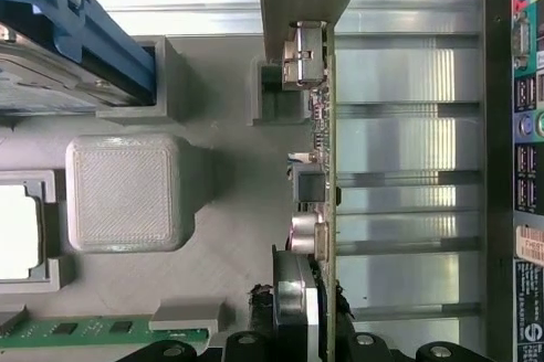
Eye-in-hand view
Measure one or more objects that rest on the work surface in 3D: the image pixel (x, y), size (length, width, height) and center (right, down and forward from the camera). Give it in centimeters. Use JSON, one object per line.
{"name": "gray plastic block", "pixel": [171, 70], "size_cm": [4.7, 2.8, 4.1], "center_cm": [-5.6, -4.1, 22.0]}
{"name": "gray plastic block", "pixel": [211, 315], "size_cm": [3.9, 1.1, 2.5], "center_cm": [-4.3, 7.2, 23.4]}

